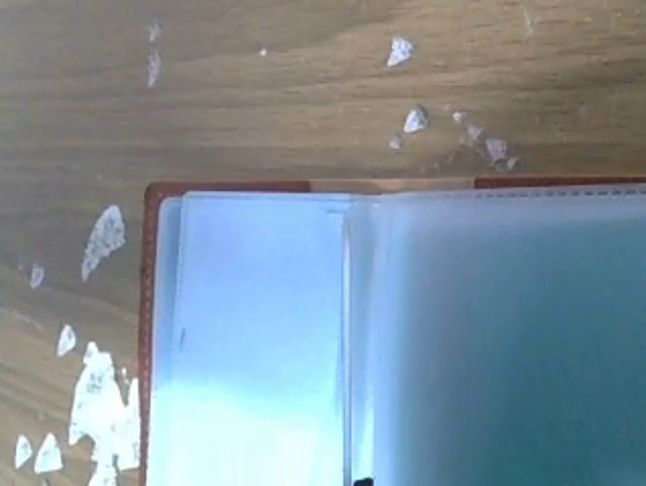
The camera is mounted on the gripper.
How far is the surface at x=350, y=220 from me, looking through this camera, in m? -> 0.159 m
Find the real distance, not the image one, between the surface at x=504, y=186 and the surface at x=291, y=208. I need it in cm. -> 4.8 cm
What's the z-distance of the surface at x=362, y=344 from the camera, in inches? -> 6.1 in
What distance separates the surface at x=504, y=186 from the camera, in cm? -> 14.2 cm
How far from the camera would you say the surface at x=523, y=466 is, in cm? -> 12.7 cm
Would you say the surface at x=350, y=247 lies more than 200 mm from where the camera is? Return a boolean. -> False
